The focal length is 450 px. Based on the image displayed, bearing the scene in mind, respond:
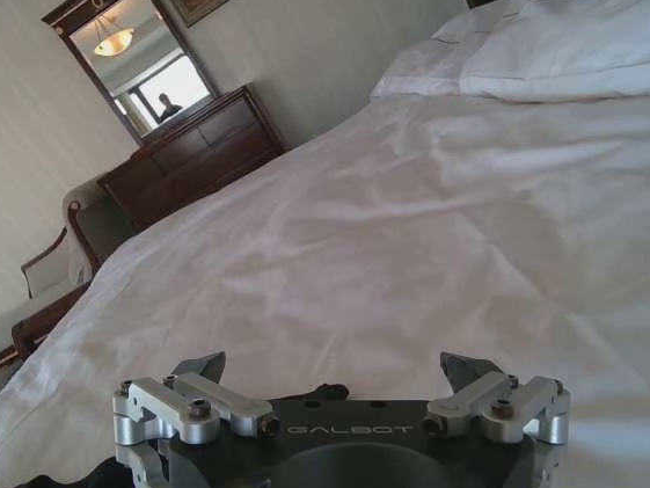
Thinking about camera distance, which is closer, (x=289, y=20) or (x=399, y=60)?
(x=399, y=60)

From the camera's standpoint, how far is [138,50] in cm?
309.1

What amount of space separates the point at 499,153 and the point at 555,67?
0.15 m

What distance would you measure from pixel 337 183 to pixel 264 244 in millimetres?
162

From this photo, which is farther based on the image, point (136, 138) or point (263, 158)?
point (136, 138)

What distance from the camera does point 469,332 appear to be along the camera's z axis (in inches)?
13.78

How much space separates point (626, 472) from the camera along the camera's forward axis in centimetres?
19.8

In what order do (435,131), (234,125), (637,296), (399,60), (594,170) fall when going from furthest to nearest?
(234,125), (399,60), (435,131), (594,170), (637,296)

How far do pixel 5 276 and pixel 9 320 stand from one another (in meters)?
0.56

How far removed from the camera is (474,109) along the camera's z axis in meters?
0.73

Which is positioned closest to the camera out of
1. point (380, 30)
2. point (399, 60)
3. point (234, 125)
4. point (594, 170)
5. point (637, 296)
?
point (637, 296)

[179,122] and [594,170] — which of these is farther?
[179,122]

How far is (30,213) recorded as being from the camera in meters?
3.47

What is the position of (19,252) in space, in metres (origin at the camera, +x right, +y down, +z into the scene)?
(-2.470, 0.066, 3.571)

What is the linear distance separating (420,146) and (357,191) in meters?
0.13

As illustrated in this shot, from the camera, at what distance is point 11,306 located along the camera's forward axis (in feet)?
12.23

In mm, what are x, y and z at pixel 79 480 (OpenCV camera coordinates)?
(-244, 235, 434)

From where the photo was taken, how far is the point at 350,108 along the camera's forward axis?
3357mm

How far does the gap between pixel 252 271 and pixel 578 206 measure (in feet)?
1.39

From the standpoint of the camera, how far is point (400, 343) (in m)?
0.39

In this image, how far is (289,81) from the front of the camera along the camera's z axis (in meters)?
3.27

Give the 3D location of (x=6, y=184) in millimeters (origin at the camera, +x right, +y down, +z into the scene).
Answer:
(-2429, -451, 3381)

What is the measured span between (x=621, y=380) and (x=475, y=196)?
0.31 meters
